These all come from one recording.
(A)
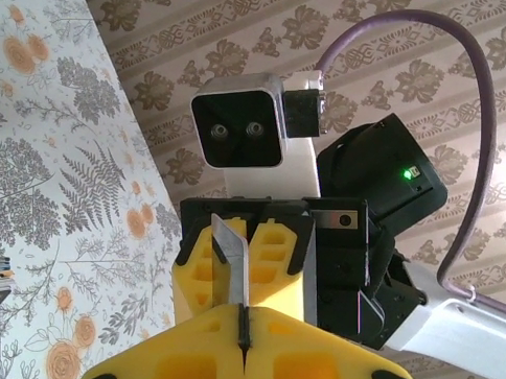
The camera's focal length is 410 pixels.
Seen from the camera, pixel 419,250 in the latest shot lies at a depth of 71.2 centimeters.
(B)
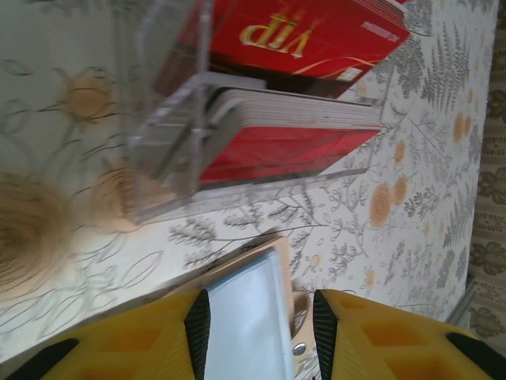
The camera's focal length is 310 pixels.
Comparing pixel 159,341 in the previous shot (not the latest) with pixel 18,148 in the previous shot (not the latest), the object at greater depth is pixel 18,148 in the previous shot (not the latest).
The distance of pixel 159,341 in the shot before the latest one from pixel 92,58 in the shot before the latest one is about 56.6 centimeters.
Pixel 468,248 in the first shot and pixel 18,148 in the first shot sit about 68.1 centimeters from each other.
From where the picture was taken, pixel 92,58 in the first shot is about 55.6 centimeters away.
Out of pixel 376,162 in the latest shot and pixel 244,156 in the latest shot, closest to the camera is pixel 244,156 in the latest shot.
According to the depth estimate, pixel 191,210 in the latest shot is 14.2 centimeters from the camera.
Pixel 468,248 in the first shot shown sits 69.7 centimeters from the camera.
